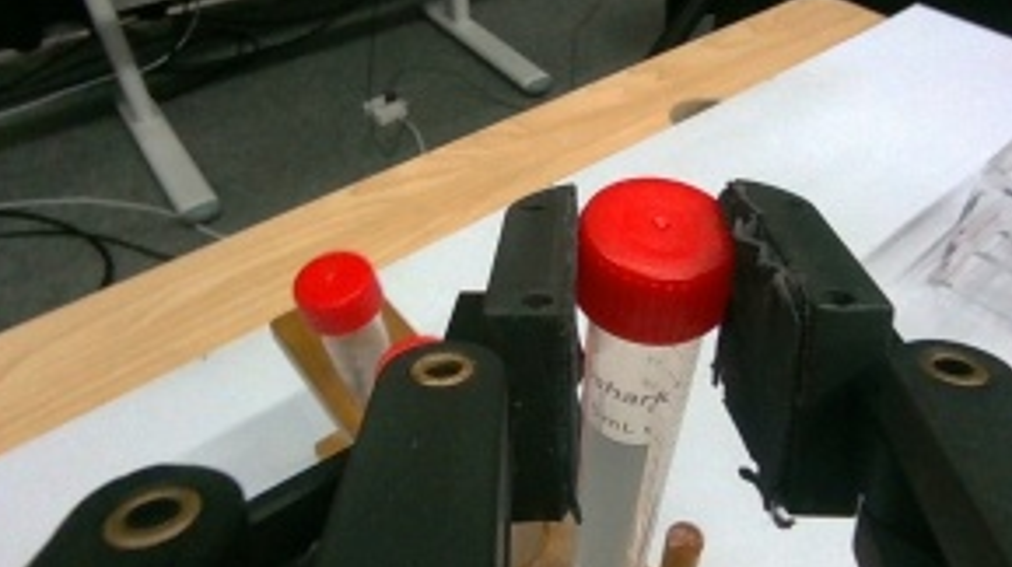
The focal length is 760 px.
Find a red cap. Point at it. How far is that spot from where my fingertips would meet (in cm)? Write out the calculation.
Where the fingertips would meet: pixel (646, 275), depth ≈ 11.4 cm
Red cap: pixel (656, 253), depth ≈ 8.8 cm
Ahead = object depth - fingertip depth = 8.8 - 11.4 = -2.6 cm
Right of the fingertips ≈ -0.1 cm
Down from the fingertips ≈ -0.4 cm
Distance = sqrt(ahead^2 + right^2 + down^2) = sqrt((-2.6)^2 + (-0.1)^2 + (-0.4)^2) = 2.6 cm
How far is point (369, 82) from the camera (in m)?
1.73
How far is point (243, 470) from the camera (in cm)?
29.8
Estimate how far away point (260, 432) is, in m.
0.31
